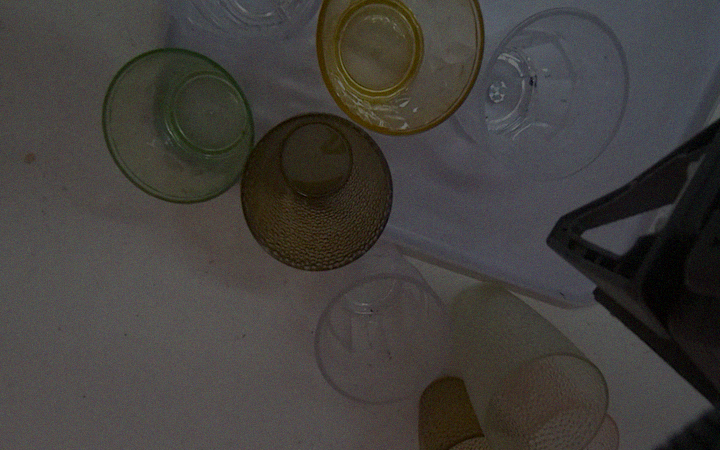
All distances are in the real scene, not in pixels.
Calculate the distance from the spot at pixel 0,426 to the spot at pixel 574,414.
427 mm
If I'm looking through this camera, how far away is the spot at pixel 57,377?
356 mm
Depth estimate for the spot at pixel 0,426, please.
364 mm
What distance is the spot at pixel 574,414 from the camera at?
295 mm
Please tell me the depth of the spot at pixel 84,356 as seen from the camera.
354 mm
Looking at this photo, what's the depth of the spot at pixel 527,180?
343 mm
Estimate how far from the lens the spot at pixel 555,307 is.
383 mm
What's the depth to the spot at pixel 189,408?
377 mm
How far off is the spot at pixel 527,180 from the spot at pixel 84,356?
361 mm
